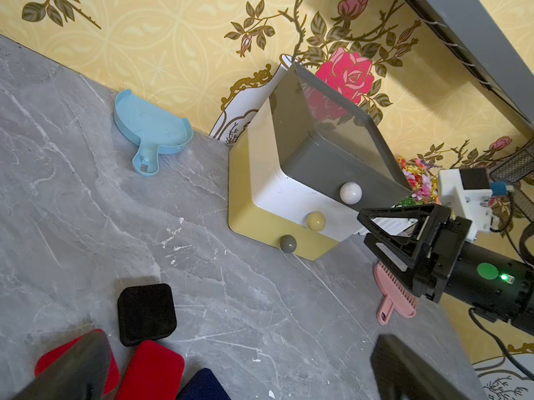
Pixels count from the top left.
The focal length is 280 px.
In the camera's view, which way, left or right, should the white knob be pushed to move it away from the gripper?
Right
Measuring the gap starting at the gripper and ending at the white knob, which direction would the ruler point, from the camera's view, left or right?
Right
